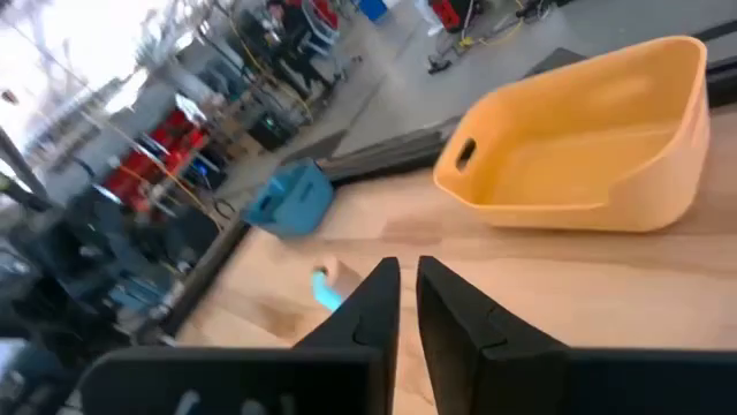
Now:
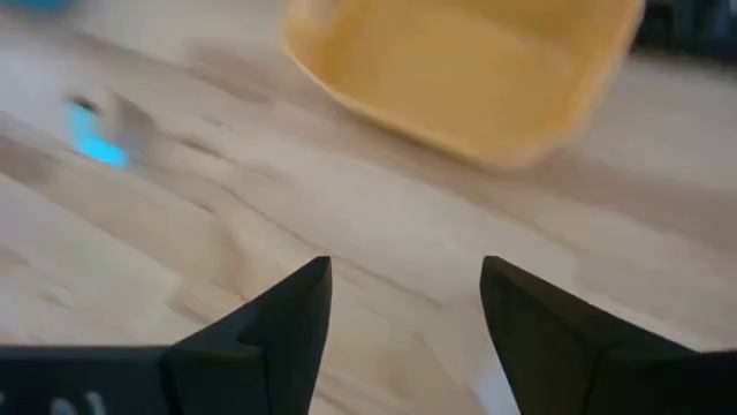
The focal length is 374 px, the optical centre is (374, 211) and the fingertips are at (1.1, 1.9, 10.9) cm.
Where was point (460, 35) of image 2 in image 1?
[577, 149]
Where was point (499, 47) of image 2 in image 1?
[613, 144]
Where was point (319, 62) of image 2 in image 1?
[470, 194]
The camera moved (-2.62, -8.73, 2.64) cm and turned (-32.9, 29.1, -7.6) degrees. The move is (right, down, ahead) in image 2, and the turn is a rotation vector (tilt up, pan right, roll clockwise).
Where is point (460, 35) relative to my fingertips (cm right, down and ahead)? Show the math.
In image 1: (577, 149)
Lens distortion: small
Without the rotation = (577, 149) rotated by (32.9, -29.1, 7.6) degrees = (412, -77)
Parallax in y = -77 - 35 = -112 px
Pixels from centre = -77 - 211 = -288 px
Depth = (focal length * move down - pixels from centre * move ahead) / parallax = (374 * (-8.73) - (-288) * 2.64) / (-112) = (-3265.02 - (-760.32)) / (-112) = -2504.7 / (-112) = 22.4 cm
Right of the camera = (x - centre x) * depth / focal length = (460 - 374) * 22.4 / 374 = 5.2 cm
Down from the camera = (y - centre y) * depth / focal length = (35 - 211) * 22.4 / 374 = -10.5 cm
Offset = (right, down, depth) - fingertips = (5.2, -10.5, 22.4) - (1.1, 1.9, 10.9) = (4.1, -12.4, 11.5) cm
Between the fingers? no
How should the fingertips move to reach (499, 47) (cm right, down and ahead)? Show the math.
In image 1: (613, 144)
Lens distortion: small
Without the rotation = (613, 144) rotated by (32.9, -29.1, 7.6) degrees = (445, -69)
Parallax in y = -69 - 47 = -116 px
Pixels from centre = -69 - 211 = -280 px
Depth = (focal length * move down - pixels from centre * move ahead) / parallax = (374 * (-8.73) - (-280) * 2.64) / (-116) = (-3265.02 - (-739.2)) / (-116) = -2525.82 / (-116) = 21.8 cm
Right of the camera = (x - centre x) * depth / focal length = (499 - 374) * 21.8 / 374 = 7.3 cm
Down from the camera = (y - centre y) * depth / focal length = (47 - 211) * 21.8 / 374 = -9.6 cm
Offset = (right, down, depth) - fingertips = (7.3, -9.6, 21.8) - (1.1, 1.9, 10.9) = (6.2, -11.5, 10.9) cm
Between the fingers? no
